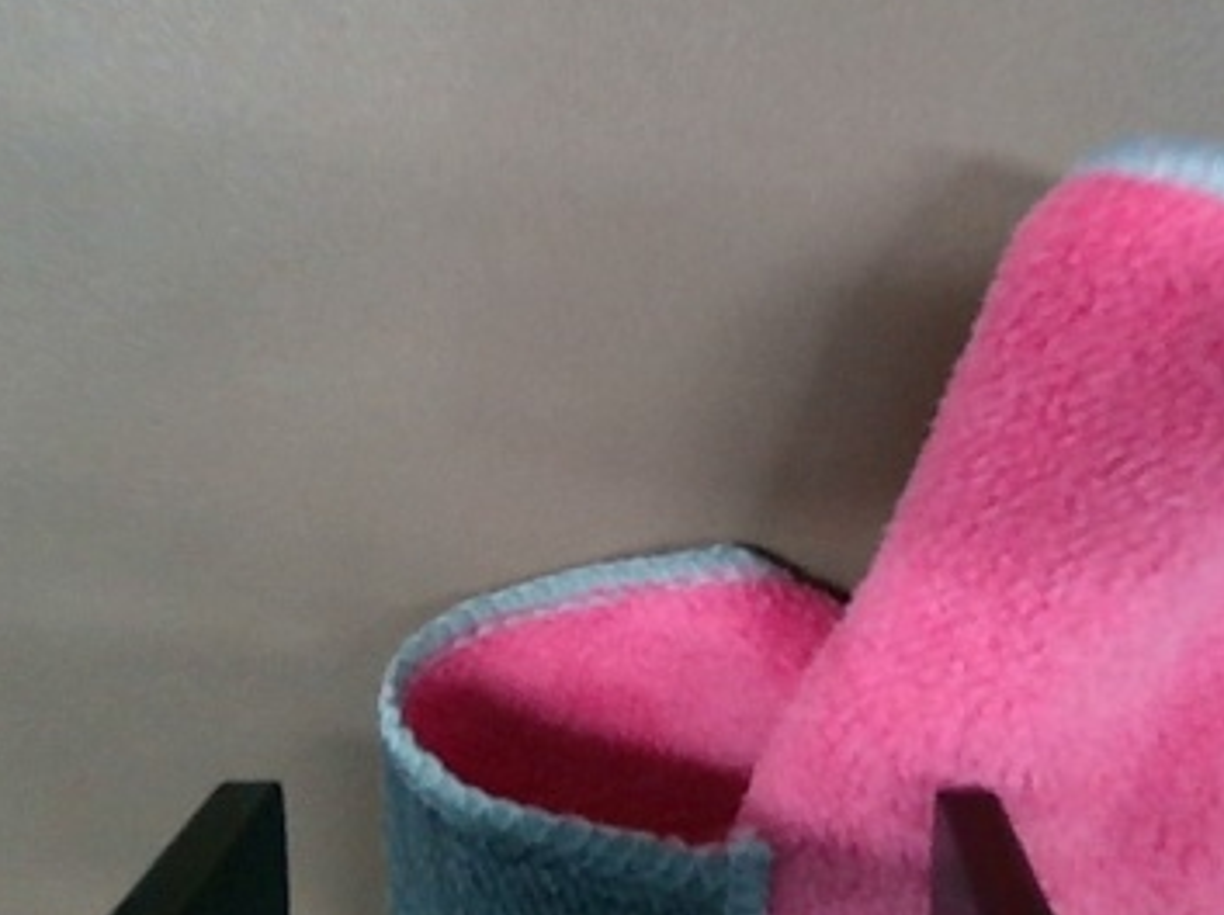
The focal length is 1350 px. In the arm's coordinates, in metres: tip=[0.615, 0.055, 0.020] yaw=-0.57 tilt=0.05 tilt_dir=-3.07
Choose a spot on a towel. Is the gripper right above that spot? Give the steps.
Towel: pixel (667, 767)
Going straight down, the gripper lands at: (621, 836)
Offset right in the image ≈ 0.004 m
Offset up in the image ≈ -0.001 m
Image right, in the arm's axes = (cos(yaw), sin(yaw)) = (cos(-0.57), sin(-0.57)) = (0.842, -0.540)
Image up, in the arm's axes = (-sin(yaw), cos(yaw)) = (0.540, 0.842)
Move = offset right × image right + offset up × image up = 0.004 × (0.842, -0.540) + (-0.001) × (0.540, 0.842) = (0.003, -0.003) m
Goal = tip + move = (0.615, 0.055) + (0.003, -0.003) = (0.618, 0.052) m
Distance to move = √(0.003² + (-0.003)²) = 0.004 m
Lined up (within 0.02 m)? 0.004 < 0.02, so yes
